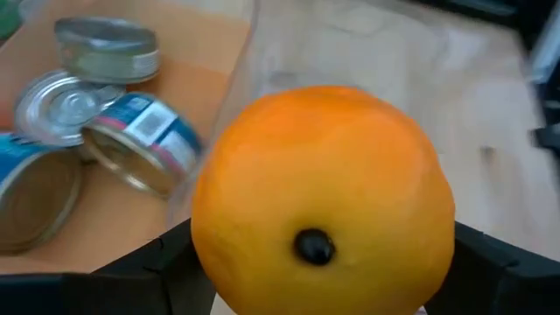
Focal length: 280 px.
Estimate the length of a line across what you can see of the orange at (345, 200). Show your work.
True size ≈ 6.4 cm
Edge pixels: (192, 200), (452, 200)
Apparent size = 452 − 192 = 260 px
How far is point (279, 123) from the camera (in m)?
0.067
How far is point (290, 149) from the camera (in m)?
0.063
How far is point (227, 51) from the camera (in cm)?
30.8
